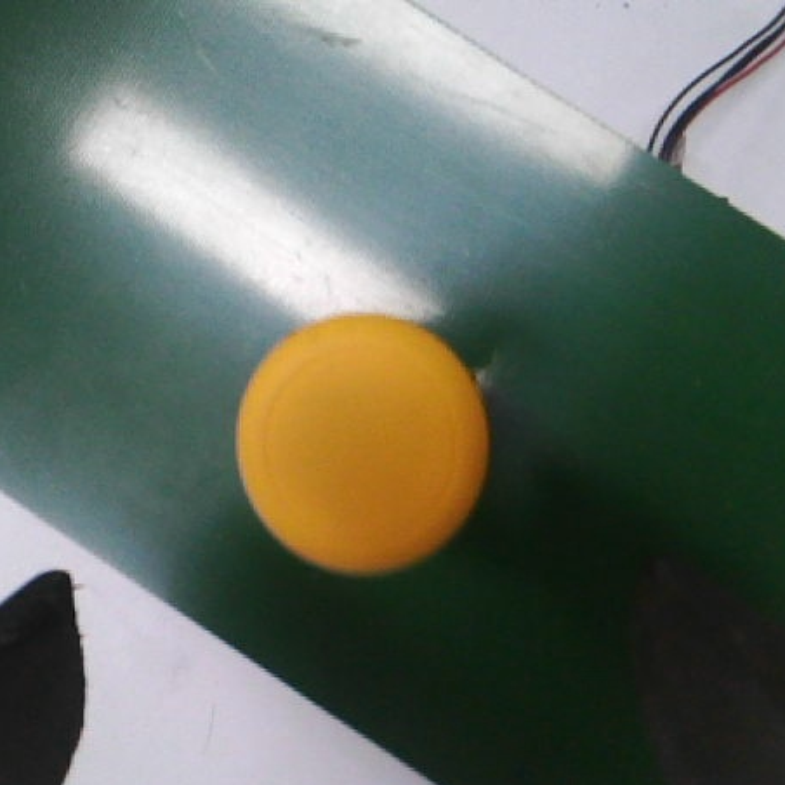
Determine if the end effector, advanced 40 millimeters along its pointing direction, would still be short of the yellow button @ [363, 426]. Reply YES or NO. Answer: NO
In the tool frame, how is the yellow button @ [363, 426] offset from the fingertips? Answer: left: 1 millimeter, then up: 23 millimeters, then forward: 18 millimeters
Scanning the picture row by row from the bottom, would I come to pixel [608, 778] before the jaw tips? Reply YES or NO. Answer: YES
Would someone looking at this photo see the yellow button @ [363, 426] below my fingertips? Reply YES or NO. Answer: NO
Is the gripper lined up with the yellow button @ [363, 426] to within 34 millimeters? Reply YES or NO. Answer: YES
